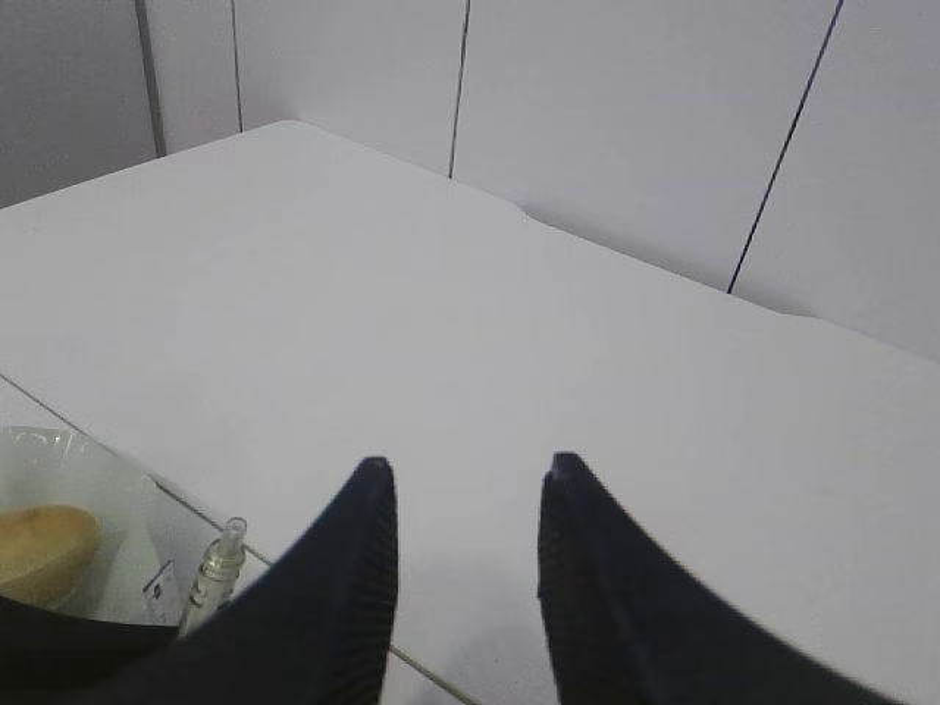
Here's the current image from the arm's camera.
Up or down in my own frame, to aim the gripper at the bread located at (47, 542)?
Down
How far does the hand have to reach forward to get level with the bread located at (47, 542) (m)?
0.221m
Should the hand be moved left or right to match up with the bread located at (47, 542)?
Left
